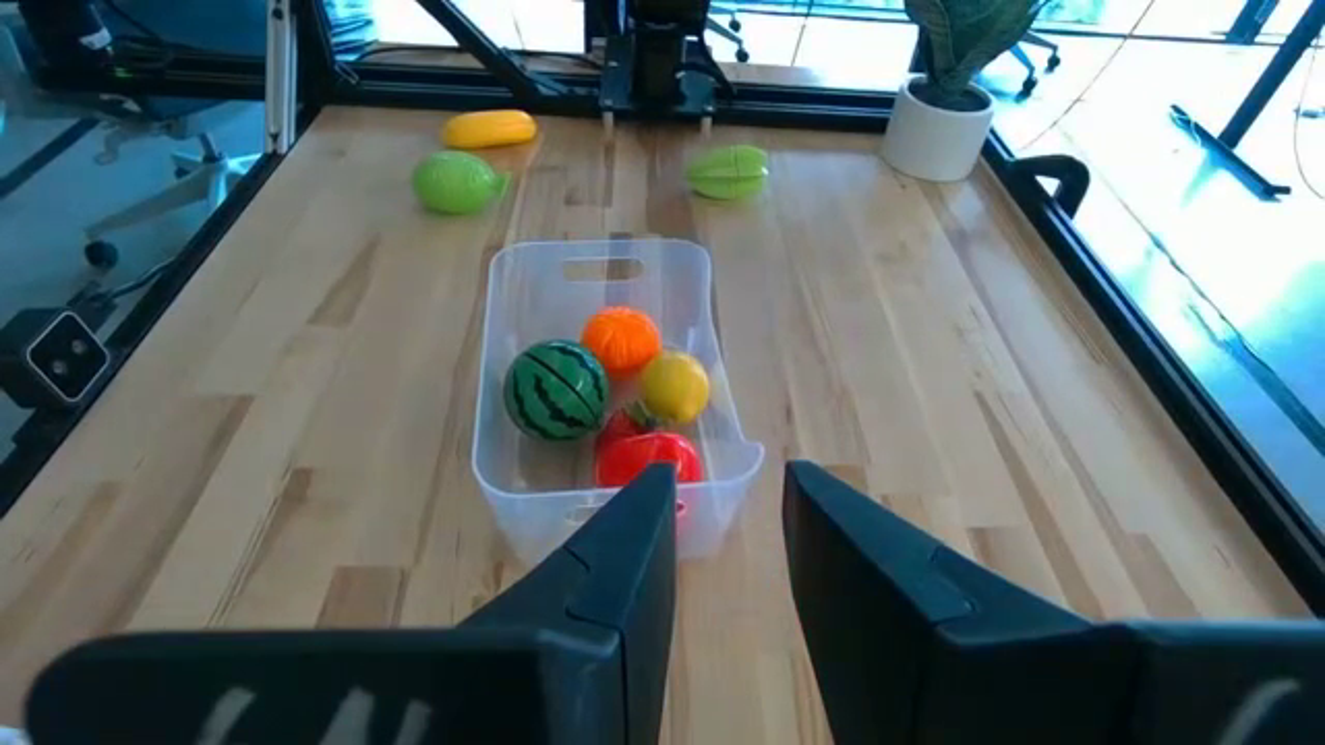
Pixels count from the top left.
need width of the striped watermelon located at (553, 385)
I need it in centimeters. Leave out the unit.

6

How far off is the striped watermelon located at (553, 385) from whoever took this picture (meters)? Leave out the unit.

0.39

